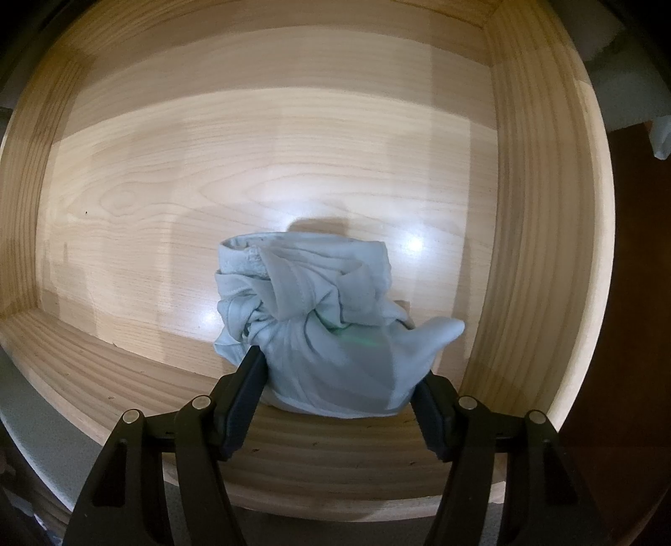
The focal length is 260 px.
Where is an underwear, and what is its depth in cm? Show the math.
Position in the image: (318, 311)
Edge pixels: (324, 416), (348, 237)
Size in pixels = sqrt((348 - 324)**2 + (416 - 237)**2) = 181 px
Real size ~ 8.0 cm
Distance = focal length * real size / size in pixels = 260 * 8.0 / 181 = 11.5 cm
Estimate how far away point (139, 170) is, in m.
0.13
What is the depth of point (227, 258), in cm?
12.0
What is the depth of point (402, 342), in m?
0.10
